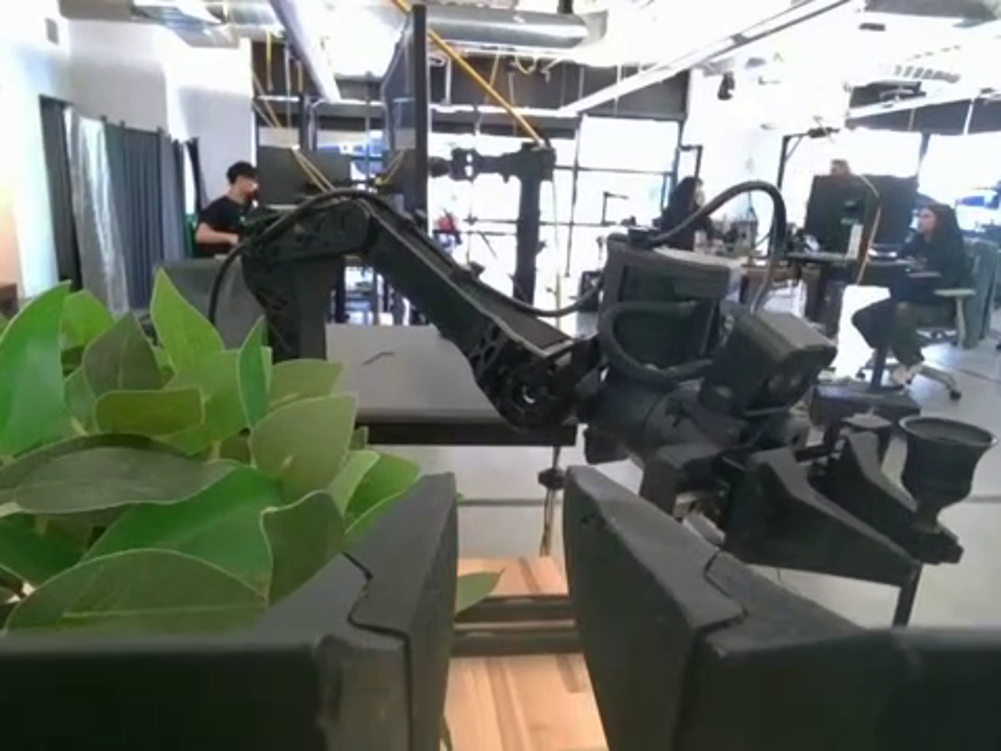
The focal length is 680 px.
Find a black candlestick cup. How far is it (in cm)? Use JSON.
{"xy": [941, 451], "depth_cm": 27.0}
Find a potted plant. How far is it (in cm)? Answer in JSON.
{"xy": [61, 470], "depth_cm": 11.3}
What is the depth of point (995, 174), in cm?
474.9
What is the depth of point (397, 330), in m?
1.452
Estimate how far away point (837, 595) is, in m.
2.284
